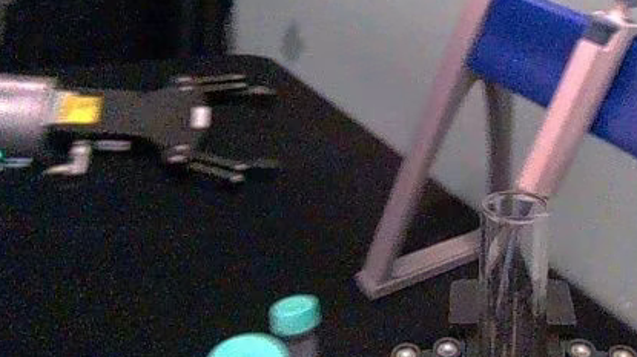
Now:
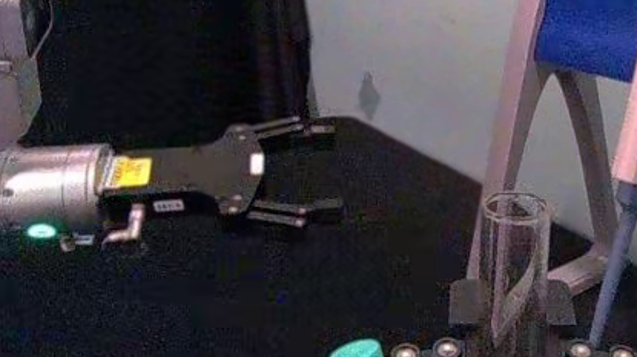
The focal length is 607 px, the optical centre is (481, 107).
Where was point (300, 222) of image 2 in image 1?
[236, 178]
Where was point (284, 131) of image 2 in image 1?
[228, 86]
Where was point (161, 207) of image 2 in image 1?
[104, 146]
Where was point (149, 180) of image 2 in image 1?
[96, 119]
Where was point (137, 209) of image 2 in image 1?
[79, 145]
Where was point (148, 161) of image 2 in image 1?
[96, 101]
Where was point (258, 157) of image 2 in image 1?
[202, 110]
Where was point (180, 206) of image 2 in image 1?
[123, 147]
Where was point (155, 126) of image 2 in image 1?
[59, 34]
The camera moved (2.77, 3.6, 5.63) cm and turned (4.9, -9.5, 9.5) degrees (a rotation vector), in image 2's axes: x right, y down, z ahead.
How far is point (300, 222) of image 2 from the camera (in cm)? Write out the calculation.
In image 1: (236, 178)
Lens distortion: small
Corrected for the turn = (236, 178) rotated by (-4.9, 9.5, -9.5) degrees = (362, 257)
Parallax in x = 362 - 300 = 62 px
Pixels from centre = 362 - 481 = -119 px
Depth = (focal length · move right - pixels from centre · move ahead) / parallax = (607 · 2.77 - (-119) · 5.63) / 62 = (1681.39 - (-669.97)) / 62 = 2351.36 / 62 = 37.9 cm
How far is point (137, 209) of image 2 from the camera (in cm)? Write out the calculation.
In image 1: (79, 145)
Lens distortion: small
Corrected for the turn = (79, 145) rotated by (-4.9, 9.5, -9.5) degrees = (221, 245)
Parallax in x = 221 - 137 = 84 px
Pixels from centre = 221 - 481 = -260 px
Depth = (focal length · move right - pixels from centre · move ahead) / parallax = (607 · 2.77 - (-260) · 5.63) / 84 = (1681.39 - (-1463.8)) / 84 = 3145.19 / 84 = 37.4 cm
